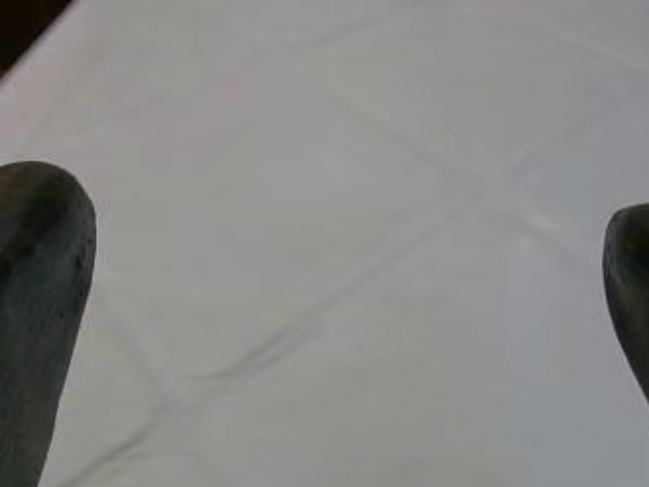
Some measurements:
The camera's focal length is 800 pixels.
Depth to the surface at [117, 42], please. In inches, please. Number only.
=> 11.5
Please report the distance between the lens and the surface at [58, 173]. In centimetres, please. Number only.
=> 9.5
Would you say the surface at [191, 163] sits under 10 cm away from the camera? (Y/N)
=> N
